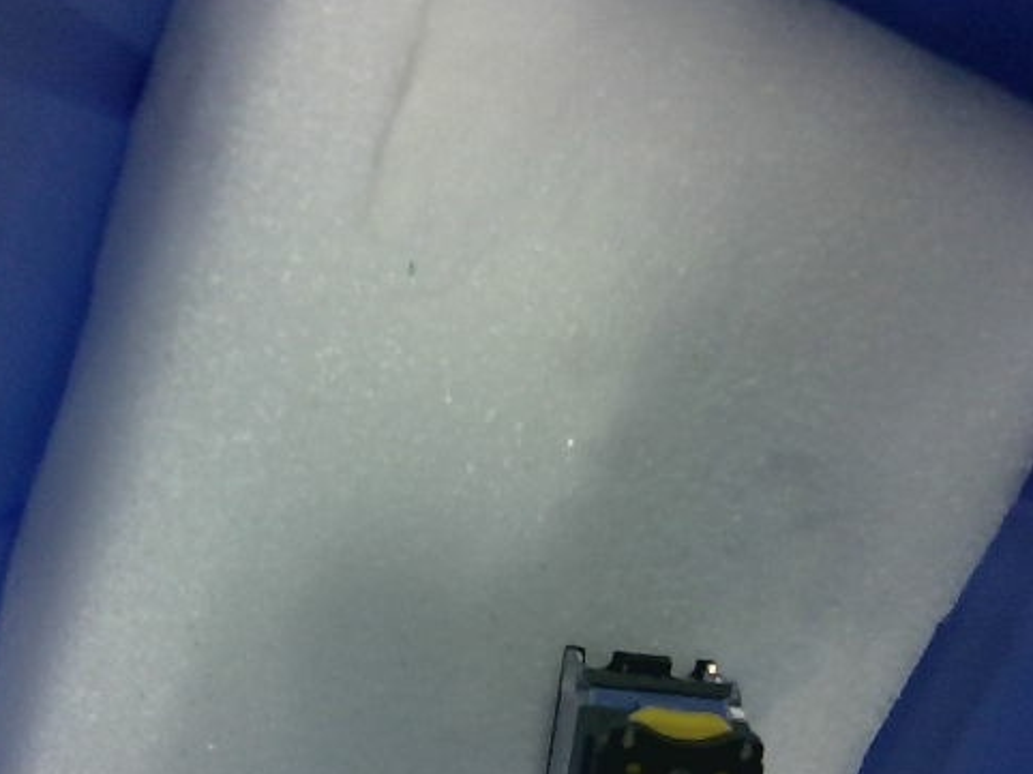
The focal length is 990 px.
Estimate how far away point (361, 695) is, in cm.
18.8
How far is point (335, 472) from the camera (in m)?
0.177
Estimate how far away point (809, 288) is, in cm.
17.4
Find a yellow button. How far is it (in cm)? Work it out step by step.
Pixel: (674, 723)
Opposite edges: (630, 720), (732, 731)
Size in pixels = √((732 - 630)² + (731 - 720)²) = 103 px
Physical size ≈ 1.6 cm
Distance = focal length × physical size / size in pixels = 990 × 1.6 / 103 = 15.4 cm
